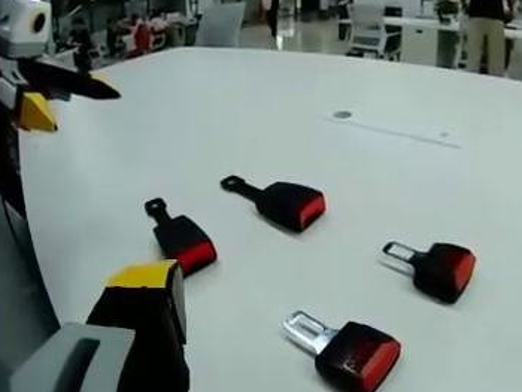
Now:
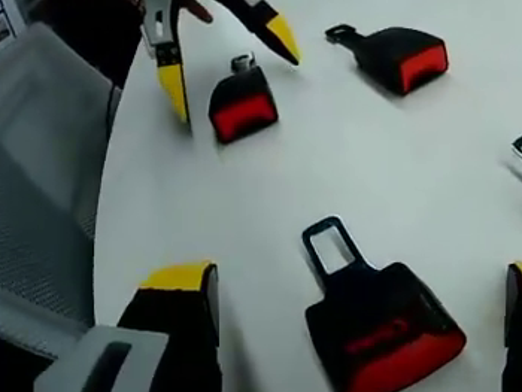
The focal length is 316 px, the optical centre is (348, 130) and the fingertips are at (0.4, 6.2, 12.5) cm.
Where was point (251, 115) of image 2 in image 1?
[199, 257]
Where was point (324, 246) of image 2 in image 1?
[300, 327]
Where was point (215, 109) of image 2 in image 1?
[171, 255]
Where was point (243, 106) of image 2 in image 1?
[193, 252]
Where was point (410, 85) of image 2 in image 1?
[305, 224]
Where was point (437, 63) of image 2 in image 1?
[320, 207]
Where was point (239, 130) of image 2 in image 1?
[190, 269]
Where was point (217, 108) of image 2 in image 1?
[172, 254]
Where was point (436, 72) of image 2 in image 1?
[319, 213]
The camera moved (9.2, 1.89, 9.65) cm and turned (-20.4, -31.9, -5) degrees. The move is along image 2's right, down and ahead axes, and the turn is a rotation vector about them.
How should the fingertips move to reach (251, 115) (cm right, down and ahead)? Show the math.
Same point in image 1: (199, 257)
Lens distortion: too large to triangulate
Depth: about 22.7 cm
Right of the camera: about -7.2 cm
Down from the camera: about -1.1 cm
From the fingertips = (right, down, depth) - fingertips = (-7.2, -1.1, 22.7) - (0.4, 6.2, 12.5) = (-7.6, -7.3, 10.2) cm
Between the fingers? no
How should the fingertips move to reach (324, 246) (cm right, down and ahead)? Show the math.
Same point in image 1: (300, 327)
Lens distortion: too large to triangulate
Depth: about 15.1 cm
Right of the camera: about -1.2 cm
Down from the camera: about 5.8 cm
From the fingertips = (right, down, depth) - fingertips = (-1.2, 5.8, 15.1) - (0.4, 6.2, 12.5) = (-1.6, -0.4, 2.6) cm
Between the fingers? no
